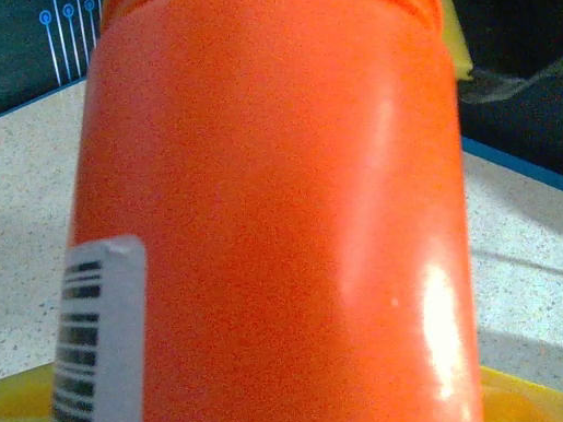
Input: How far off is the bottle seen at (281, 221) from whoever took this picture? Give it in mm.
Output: 47 mm
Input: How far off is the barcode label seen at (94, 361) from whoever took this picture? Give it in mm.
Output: 49 mm
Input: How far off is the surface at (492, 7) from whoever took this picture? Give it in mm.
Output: 150 mm
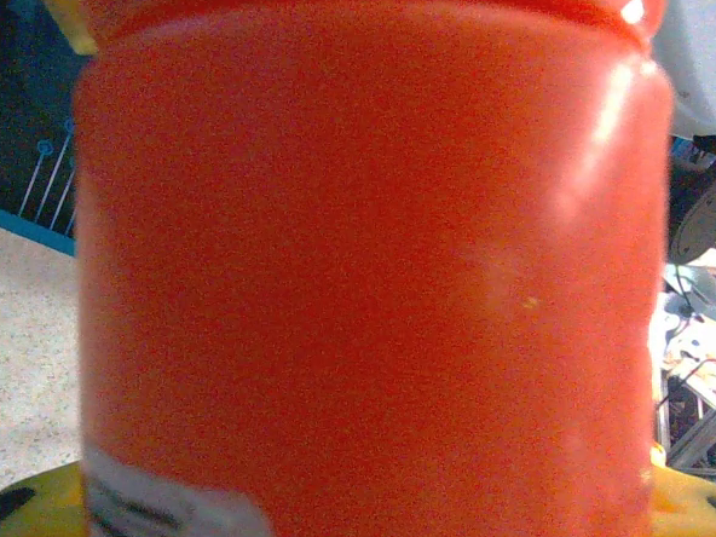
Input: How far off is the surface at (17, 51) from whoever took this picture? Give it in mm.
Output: 516 mm
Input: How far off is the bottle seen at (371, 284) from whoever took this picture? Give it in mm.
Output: 47 mm
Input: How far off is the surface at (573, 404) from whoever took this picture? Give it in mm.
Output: 52 mm
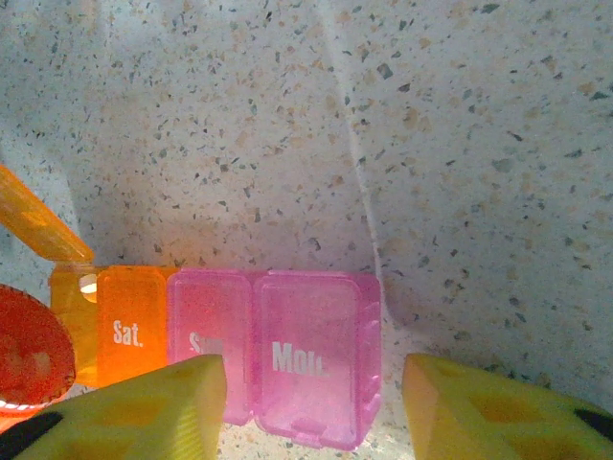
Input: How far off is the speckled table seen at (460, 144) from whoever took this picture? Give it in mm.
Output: 94 mm
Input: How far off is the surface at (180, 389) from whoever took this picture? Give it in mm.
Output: 71 mm
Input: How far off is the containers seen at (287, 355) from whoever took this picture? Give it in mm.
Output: 91 mm
